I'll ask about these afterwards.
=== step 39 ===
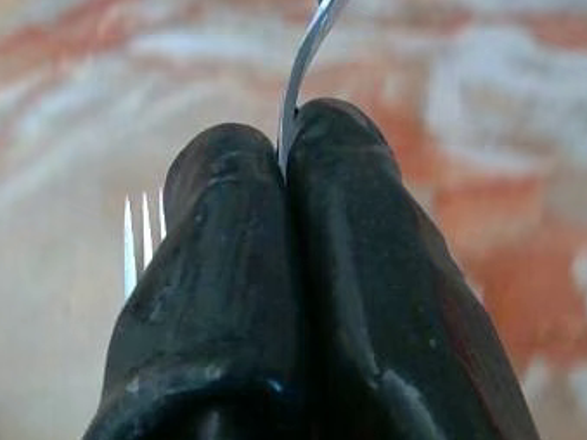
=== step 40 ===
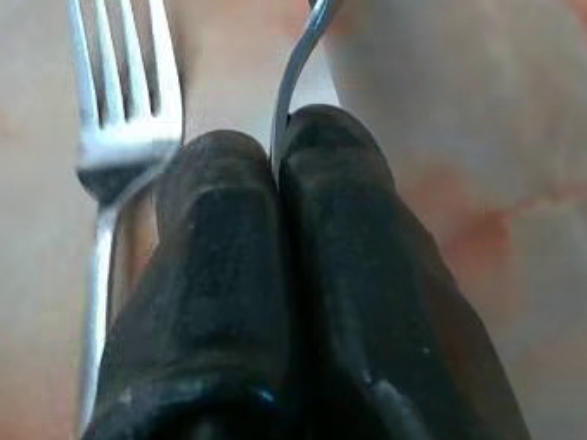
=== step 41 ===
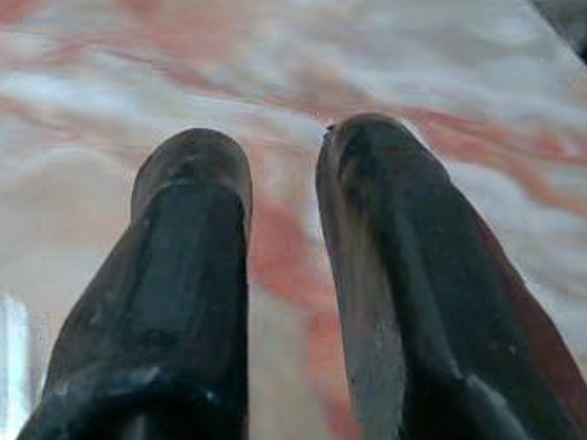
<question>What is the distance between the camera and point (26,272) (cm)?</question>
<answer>20.1 cm</answer>
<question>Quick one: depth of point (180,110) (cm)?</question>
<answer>26.0 cm</answer>
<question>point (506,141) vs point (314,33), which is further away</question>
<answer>point (314,33)</answer>
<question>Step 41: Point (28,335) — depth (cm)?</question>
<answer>18.3 cm</answer>
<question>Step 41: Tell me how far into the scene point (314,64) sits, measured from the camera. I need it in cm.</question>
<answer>28.4 cm</answer>
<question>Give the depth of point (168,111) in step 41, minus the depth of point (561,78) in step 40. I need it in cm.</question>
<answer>11.8 cm</answer>
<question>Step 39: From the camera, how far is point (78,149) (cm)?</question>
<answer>25.1 cm</answer>
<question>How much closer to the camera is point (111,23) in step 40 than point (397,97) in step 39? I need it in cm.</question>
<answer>6.9 cm</answer>
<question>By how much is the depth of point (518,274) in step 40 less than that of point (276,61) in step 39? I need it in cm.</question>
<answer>14.3 cm</answer>
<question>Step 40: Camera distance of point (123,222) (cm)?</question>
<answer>14.4 cm</answer>
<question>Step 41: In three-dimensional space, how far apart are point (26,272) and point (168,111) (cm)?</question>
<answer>8.8 cm</answer>
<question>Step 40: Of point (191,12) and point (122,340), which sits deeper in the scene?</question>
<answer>point (191,12)</answer>
